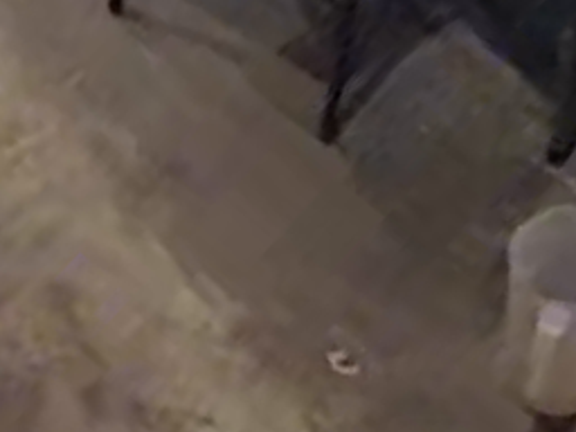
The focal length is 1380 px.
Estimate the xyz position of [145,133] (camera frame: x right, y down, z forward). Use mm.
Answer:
(-212, -121, 2066)

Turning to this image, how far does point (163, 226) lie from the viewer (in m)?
2.016

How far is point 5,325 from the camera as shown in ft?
5.986

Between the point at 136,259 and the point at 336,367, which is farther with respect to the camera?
the point at 136,259

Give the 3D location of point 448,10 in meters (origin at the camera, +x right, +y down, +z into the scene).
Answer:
(0.249, -0.318, 2.141)

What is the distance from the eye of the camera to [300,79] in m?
2.254

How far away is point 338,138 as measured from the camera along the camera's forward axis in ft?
7.048

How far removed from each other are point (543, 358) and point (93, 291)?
1.987 ft

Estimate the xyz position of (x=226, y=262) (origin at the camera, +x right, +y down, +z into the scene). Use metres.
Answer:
(-0.089, 0.067, 2.001)

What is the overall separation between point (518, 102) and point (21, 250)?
75.4cm

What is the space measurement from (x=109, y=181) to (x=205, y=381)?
0.439m

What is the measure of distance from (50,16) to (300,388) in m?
0.822

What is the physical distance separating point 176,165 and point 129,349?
38.9 cm

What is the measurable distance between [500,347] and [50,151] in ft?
2.437

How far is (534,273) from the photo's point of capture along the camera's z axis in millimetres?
1619

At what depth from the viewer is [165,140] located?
215.2cm

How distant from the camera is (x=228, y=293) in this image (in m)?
1.946

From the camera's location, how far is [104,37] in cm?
215.8

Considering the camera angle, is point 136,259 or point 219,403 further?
point 136,259

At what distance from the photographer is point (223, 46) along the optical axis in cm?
229.8
